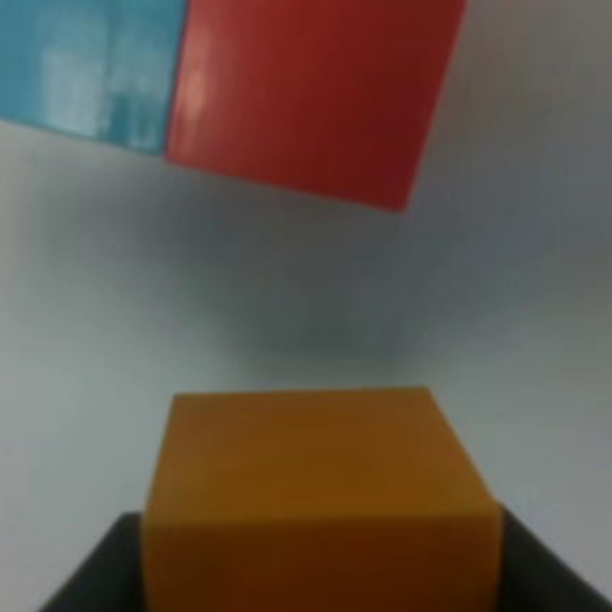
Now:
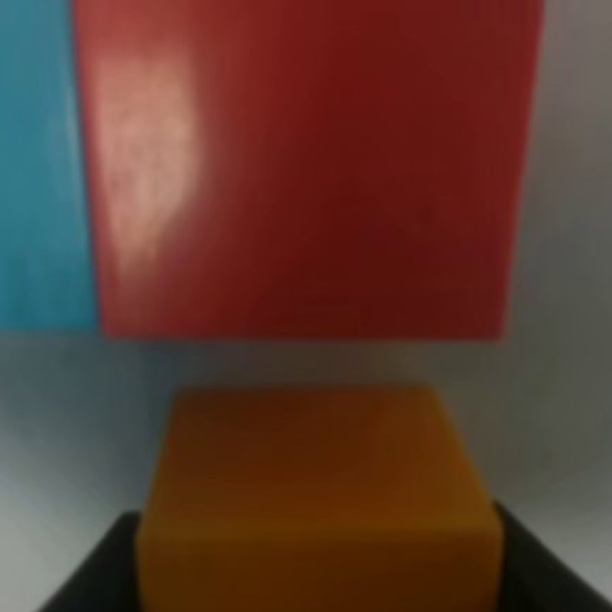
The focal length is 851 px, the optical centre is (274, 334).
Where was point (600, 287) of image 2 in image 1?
[470, 226]
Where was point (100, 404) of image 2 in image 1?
[106, 245]
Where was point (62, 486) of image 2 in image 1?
[63, 303]
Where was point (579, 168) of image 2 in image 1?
[470, 139]
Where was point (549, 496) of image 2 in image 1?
[411, 372]
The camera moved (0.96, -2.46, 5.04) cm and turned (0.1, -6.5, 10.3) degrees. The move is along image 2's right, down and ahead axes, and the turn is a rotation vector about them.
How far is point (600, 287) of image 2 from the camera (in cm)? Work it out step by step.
Same point in image 1: (470, 226)
Lens distortion: small
With the camera's turn undone = (470, 226) rotated by (-0.1, 6.5, -10.3) degrees = (551, 181)
Disparity in y = 181 − 287 = -106 px
Pixels from centre = 181 − 334 = -153 px
Depth = (focal length × move down − pixels from centre × move ahead) / disparity = (851 × (-2.46) − (-153) × 5.04) / (-106) = (-2093.46 − (-771.12)) / (-106) = -1322.34 / (-106) = 12.5 cm
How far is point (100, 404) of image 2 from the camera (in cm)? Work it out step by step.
Same point in image 1: (106, 245)
Lens distortion: small
With the camera's turn undone = (106, 245) rotated by (-0.1, 6.5, -10.3) degrees = (191, 270)
Disparity in y = 270 − 404 = -134 px
Pixels from centre = 270 − 334 = -64 px
Depth = (focal length × move down − pixels from centre × move ahead) / disparity = (851 × (-2.46) − (-64) × 5.04) / (-134) = (-2093.46 − (-322.56)) / (-134) = -1770.9 / (-134) = 13.2 cm
